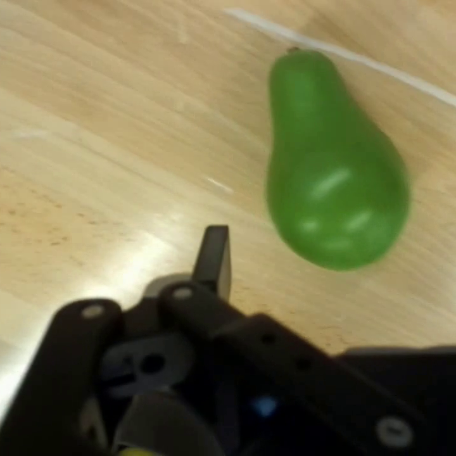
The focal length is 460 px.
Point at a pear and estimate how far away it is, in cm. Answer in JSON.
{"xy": [336, 183], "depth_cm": 17.7}
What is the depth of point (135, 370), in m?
0.103
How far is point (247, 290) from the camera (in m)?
0.272
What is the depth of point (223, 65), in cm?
22.7
